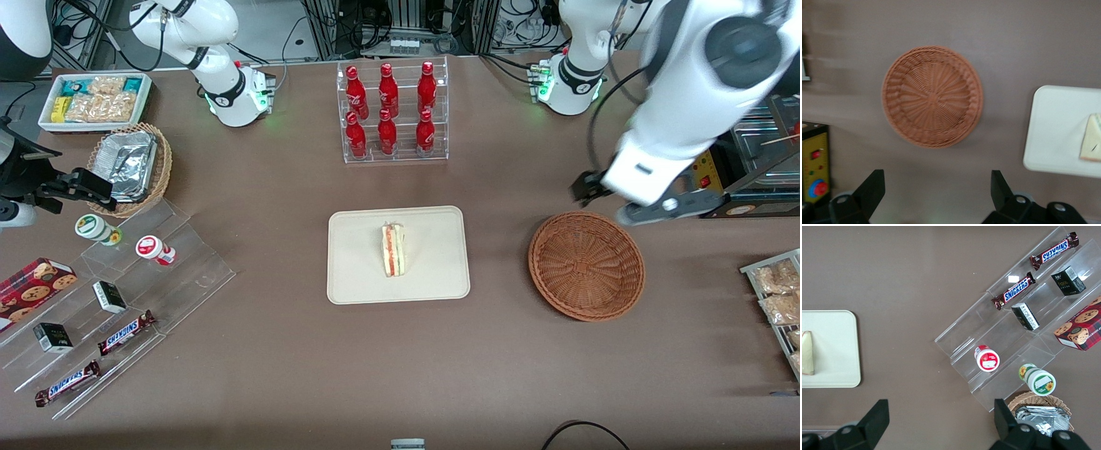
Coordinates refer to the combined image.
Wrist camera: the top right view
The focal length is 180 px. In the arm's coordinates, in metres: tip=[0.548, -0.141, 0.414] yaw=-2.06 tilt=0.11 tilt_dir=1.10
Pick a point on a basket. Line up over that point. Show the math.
Basket: at (933, 95)
Going straight down, the gripper lands at: (962, 109)
Error right in the image ≈ -0.090 m
Error up in the image ≈ 0.043 m
Image right, in the arm's axes = (cos(yaw), sin(yaw)) = (cos(-2.06), sin(-2.06)) = (-0.470, -0.883)
Image up, in the arm's axes = (-sin(yaw), cos(yaw)) = (0.883, -0.470)
Move = error right · image right + error up · image up = -0.090 · (-0.470, -0.883) + 0.043 · (0.883, -0.470) = (0.080, 0.059) m
Target = tip + move = (0.548, -0.141) + (0.080, 0.059) = (0.628, -0.082) m
Distance to move = √(0.080² + 0.059²) = 0.099 m
Lined up before moving (within 0.02 m)? 0.099 ≥ 0.02, so no
